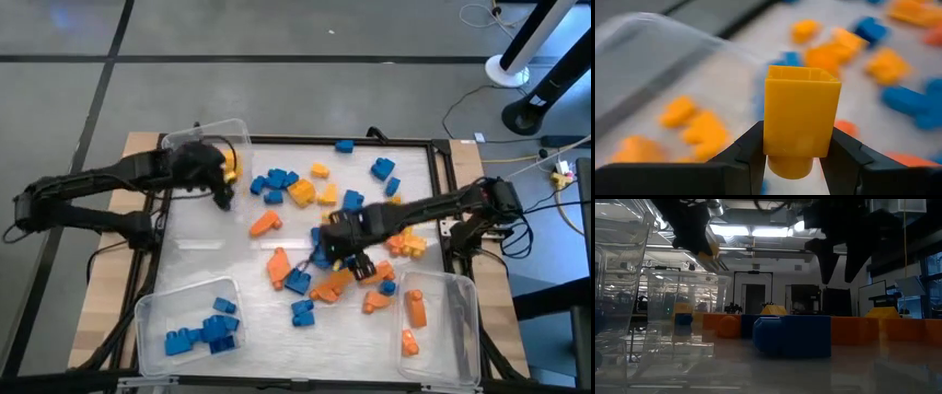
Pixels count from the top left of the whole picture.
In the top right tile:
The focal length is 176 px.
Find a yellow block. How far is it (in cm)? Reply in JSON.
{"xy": [801, 117], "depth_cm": 7.7}
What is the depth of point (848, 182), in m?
0.066
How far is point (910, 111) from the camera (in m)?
0.318
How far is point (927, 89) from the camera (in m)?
0.326
